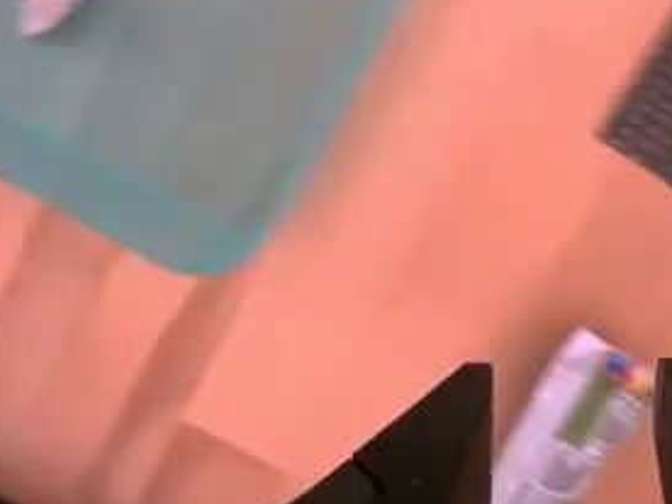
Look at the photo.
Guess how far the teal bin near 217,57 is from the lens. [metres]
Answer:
0.287 metres
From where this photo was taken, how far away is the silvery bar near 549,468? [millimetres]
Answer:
263 millimetres
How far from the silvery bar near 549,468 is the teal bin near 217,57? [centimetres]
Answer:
18.4 centimetres
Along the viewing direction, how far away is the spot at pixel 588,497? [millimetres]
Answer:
280 millimetres
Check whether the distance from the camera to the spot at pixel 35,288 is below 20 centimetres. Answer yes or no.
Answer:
No
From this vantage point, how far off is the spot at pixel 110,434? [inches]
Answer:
11.7 inches
